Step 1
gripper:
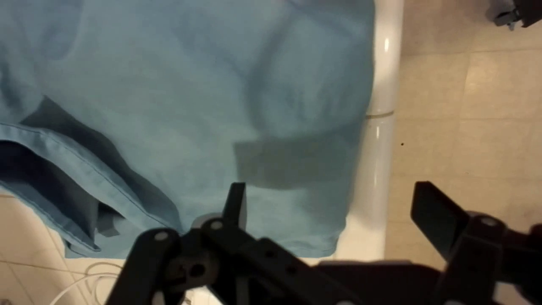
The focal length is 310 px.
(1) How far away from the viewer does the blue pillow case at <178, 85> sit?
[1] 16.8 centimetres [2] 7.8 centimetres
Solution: 1
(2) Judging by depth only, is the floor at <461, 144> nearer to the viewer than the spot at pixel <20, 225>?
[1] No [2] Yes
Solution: 1
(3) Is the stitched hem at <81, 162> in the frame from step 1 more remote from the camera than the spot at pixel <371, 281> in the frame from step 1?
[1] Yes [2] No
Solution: 1
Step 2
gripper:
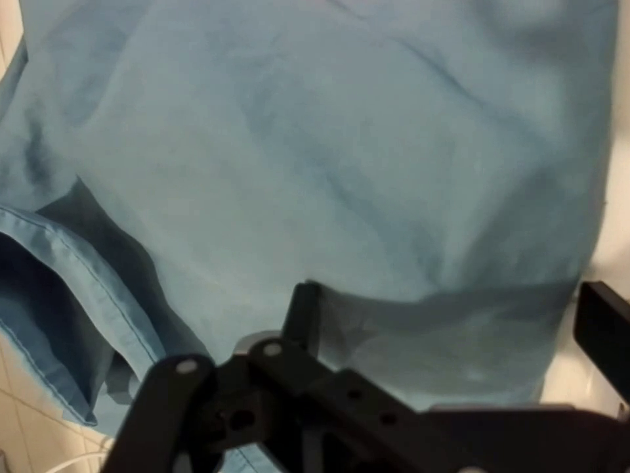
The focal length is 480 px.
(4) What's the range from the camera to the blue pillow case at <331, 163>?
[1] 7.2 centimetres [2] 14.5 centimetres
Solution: 2
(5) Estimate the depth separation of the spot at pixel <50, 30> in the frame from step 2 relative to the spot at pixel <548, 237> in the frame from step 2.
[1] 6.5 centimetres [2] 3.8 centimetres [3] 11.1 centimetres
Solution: 1
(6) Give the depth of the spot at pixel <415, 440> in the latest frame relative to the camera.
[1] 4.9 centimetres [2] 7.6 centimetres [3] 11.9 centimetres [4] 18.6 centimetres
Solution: 2
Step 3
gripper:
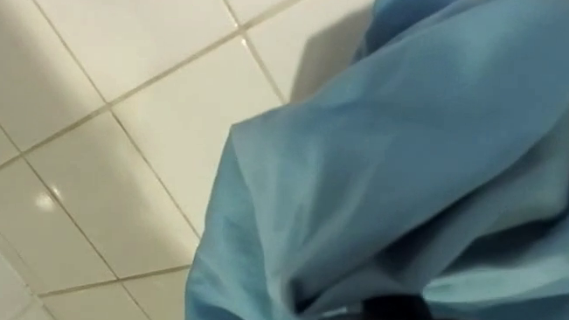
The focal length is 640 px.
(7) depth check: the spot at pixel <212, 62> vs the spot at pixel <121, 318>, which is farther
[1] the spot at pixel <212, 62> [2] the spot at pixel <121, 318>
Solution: 2
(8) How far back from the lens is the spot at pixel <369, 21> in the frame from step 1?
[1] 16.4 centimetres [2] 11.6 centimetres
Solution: 1
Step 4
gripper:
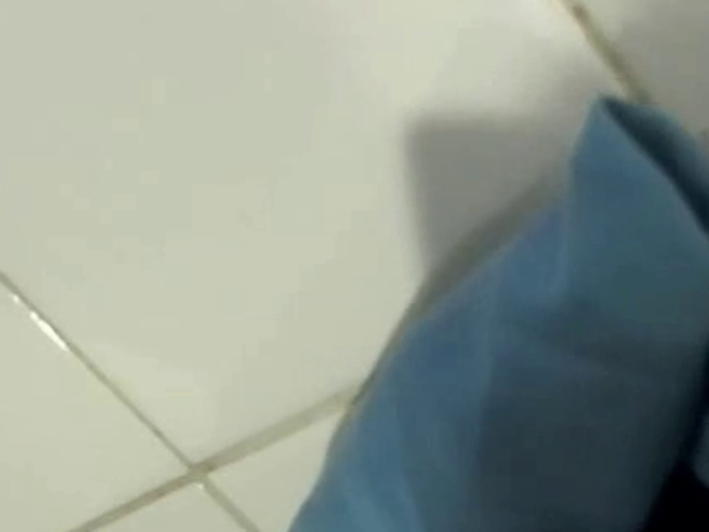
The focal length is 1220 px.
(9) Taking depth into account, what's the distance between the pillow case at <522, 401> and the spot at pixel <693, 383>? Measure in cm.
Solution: 1.9 centimetres
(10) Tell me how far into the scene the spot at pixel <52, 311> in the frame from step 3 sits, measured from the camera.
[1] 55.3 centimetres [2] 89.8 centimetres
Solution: 1
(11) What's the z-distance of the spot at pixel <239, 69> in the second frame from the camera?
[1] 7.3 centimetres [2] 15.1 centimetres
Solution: 2
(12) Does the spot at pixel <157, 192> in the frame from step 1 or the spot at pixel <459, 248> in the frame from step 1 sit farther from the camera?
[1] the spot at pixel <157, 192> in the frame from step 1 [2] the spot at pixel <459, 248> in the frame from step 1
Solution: 1
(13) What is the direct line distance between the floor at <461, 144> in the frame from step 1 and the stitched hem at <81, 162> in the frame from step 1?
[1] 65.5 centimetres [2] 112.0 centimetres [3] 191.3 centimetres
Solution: 2
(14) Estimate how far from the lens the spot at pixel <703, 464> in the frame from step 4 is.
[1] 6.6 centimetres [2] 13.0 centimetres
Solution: 2
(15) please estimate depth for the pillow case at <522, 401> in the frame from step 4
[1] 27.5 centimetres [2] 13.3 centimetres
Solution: 2
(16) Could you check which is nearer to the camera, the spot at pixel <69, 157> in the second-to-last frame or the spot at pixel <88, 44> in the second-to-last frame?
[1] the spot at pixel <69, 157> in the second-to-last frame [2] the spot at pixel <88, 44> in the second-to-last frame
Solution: 2
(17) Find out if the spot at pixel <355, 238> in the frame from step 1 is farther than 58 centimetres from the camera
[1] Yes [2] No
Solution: 2
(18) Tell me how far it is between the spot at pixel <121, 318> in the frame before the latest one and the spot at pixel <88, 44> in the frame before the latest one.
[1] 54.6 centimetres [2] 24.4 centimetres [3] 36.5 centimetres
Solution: 2
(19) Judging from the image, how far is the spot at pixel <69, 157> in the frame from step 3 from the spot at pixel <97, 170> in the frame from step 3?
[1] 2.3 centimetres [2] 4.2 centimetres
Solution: 1
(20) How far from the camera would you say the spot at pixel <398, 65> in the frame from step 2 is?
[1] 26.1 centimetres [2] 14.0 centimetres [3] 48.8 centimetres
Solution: 2
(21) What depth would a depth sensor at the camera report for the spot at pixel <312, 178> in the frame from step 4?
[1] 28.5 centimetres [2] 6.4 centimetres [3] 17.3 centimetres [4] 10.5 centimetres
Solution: 3
